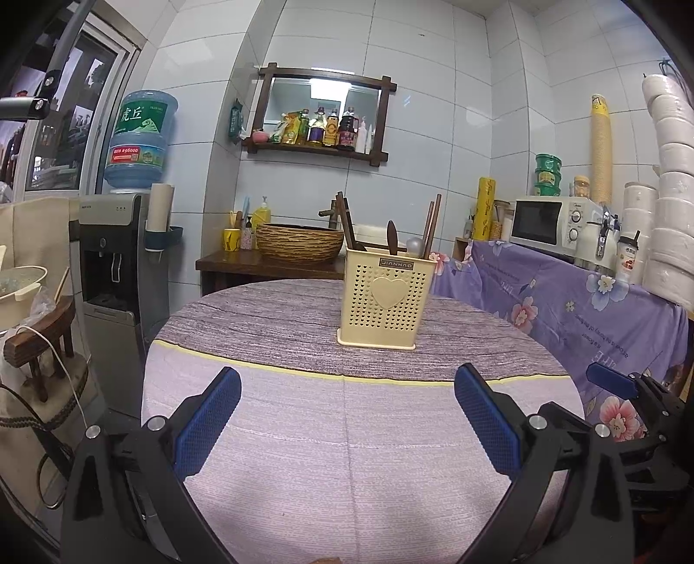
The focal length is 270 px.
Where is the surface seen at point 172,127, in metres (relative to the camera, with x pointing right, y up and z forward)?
(-0.747, 0.701, 0.792)

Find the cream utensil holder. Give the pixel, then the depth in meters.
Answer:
[384,300], 0.411 meters

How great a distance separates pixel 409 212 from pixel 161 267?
1.289 meters

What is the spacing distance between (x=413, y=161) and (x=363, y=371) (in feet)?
4.457

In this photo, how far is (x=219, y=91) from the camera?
782 mm

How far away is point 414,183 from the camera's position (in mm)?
1394

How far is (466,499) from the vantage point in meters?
0.159

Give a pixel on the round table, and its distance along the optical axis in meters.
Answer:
(347, 456), 0.211 meters

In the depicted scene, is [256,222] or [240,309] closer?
[240,309]

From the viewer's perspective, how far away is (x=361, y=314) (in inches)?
16.50

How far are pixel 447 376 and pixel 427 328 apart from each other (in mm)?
185

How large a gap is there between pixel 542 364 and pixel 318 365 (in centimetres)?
42.2

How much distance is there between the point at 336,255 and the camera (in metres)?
1.154

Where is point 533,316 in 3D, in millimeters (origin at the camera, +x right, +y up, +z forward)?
(673, -93, 788)

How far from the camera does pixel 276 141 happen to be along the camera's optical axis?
3.814ft

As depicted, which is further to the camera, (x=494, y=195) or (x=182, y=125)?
(x=494, y=195)

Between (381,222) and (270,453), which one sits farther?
(381,222)

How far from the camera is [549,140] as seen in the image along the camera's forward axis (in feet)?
3.276

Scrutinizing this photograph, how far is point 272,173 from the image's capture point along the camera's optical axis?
4.228ft
